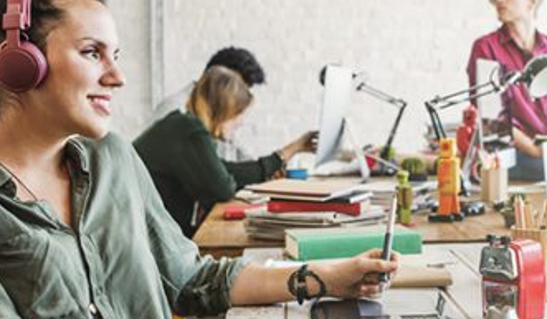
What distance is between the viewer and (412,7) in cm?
637

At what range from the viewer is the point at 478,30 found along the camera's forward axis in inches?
251

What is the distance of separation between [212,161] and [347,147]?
2060 millimetres

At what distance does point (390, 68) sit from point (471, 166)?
2770mm

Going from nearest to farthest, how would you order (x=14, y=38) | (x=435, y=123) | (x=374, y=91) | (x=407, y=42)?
(x=14, y=38), (x=435, y=123), (x=374, y=91), (x=407, y=42)

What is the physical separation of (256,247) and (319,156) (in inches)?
61.4

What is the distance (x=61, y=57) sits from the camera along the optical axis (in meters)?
1.49

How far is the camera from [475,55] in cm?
554

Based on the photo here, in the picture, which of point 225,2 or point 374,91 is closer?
point 374,91

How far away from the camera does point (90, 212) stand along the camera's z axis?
153 centimetres

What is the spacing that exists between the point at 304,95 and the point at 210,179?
2.88 metres

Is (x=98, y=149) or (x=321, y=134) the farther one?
(x=321, y=134)

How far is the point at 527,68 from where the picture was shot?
9.89ft

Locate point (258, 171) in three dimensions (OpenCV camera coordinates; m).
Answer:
(-0.06, 0.05, 4.28)

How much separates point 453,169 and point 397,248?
0.72 meters

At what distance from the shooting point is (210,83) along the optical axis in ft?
13.6

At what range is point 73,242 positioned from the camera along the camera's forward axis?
4.84 feet

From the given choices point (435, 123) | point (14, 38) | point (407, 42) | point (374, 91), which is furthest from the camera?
point (407, 42)

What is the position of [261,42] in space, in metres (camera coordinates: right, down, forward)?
(-0.07, -0.74, 6.39)

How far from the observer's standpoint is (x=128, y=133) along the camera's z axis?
6450 mm

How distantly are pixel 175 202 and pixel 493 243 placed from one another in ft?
8.01

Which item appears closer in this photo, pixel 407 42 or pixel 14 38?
pixel 14 38

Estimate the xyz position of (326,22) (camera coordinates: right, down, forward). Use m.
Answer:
(0.34, -0.87, 6.39)
